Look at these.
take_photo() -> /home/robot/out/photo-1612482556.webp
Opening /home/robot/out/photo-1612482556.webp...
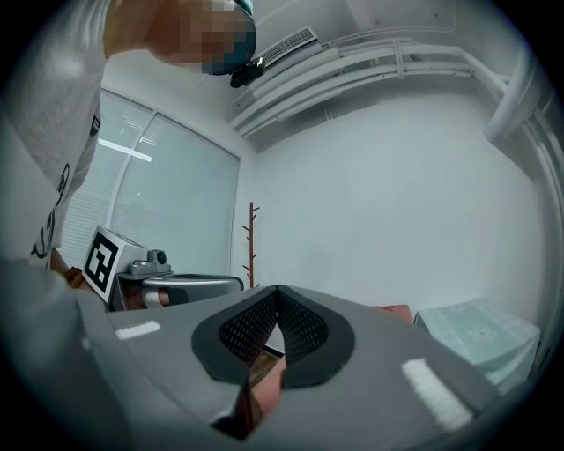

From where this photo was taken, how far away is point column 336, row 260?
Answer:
1.04 m
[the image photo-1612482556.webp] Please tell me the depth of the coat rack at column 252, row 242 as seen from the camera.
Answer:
1.39 m
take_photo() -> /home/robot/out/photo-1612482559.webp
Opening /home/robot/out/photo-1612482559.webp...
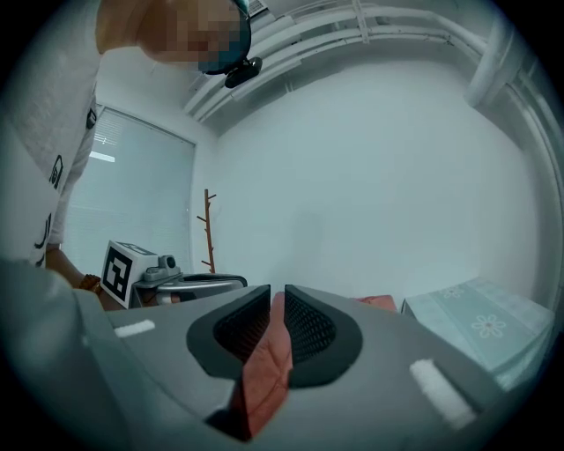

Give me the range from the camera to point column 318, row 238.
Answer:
0.86 m
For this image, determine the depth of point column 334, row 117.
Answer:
0.84 m
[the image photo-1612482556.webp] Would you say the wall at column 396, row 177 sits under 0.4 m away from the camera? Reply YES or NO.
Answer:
NO
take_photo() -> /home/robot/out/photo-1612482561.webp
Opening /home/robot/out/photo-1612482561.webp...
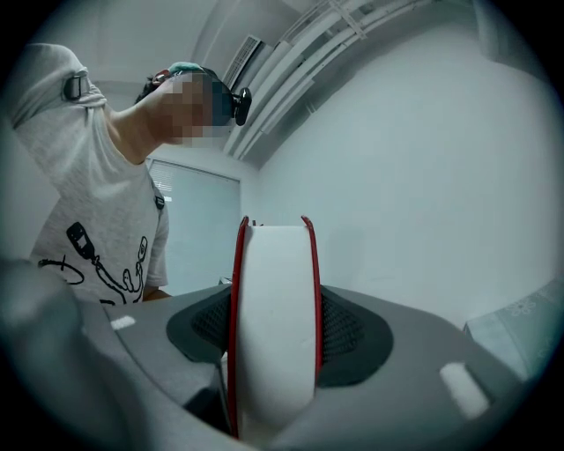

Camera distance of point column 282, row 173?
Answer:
1.53 m
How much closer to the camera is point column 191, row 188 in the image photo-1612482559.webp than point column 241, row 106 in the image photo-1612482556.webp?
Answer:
0.31 m
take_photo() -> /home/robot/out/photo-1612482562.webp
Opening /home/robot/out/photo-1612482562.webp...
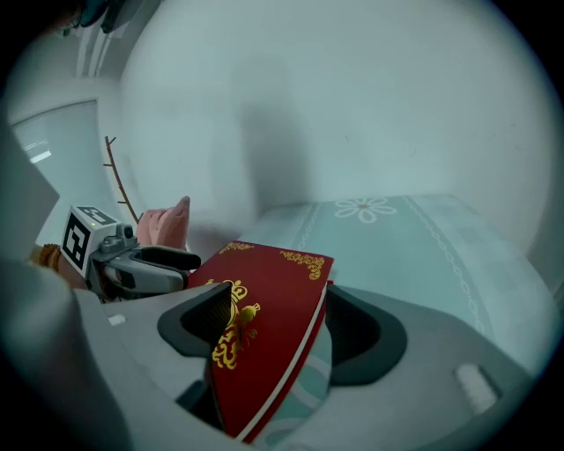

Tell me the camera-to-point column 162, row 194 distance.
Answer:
0.77 m
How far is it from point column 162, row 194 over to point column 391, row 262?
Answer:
1.22 m
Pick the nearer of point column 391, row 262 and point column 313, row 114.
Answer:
point column 391, row 262
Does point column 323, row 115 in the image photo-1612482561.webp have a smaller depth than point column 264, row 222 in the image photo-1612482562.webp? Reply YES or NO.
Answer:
NO
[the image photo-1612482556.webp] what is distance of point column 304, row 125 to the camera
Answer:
1.48 m
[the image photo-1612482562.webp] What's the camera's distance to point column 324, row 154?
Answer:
0.36 m
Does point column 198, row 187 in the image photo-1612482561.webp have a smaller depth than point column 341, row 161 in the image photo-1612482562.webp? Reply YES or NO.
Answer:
NO
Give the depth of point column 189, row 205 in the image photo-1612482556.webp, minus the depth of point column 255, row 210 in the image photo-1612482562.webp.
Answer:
0.58 m
